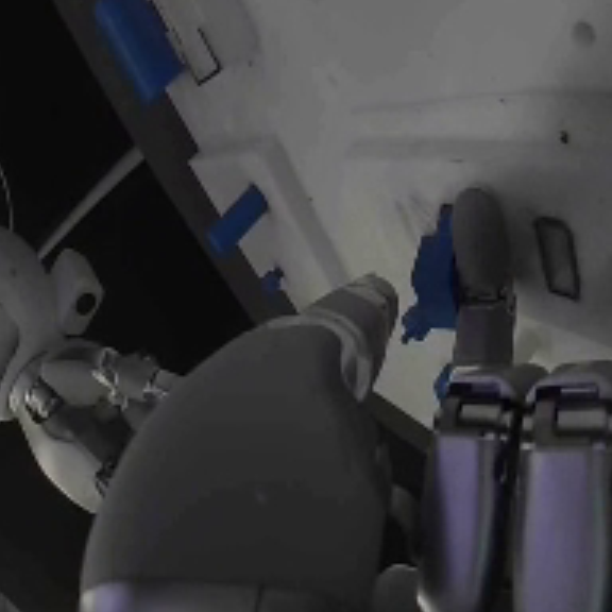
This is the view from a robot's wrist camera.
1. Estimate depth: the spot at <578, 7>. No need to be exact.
64 millimetres
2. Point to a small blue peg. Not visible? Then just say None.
<435, 275>
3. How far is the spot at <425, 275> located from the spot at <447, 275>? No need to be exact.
7 millimetres
